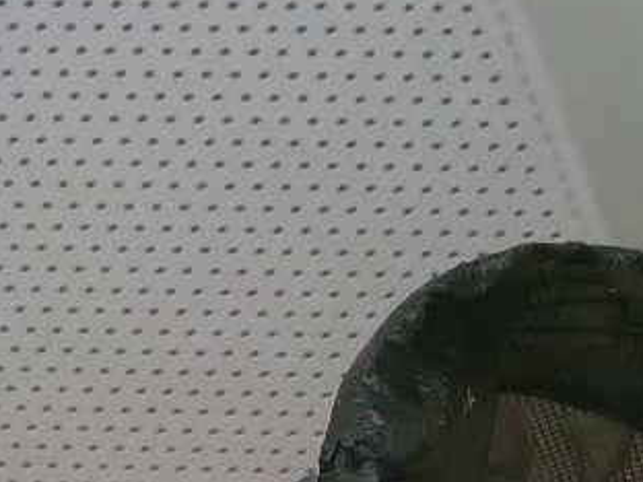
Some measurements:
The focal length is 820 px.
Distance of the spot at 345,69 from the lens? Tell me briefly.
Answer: 54.7 cm or so.
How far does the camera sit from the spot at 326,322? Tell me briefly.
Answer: It's about 56.6 cm away.
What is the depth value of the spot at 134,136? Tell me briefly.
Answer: About 55.1 cm.
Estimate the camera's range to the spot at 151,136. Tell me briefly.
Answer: Looks like 55.1 cm.
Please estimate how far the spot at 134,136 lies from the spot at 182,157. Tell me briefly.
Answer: Looks like 3.5 cm.
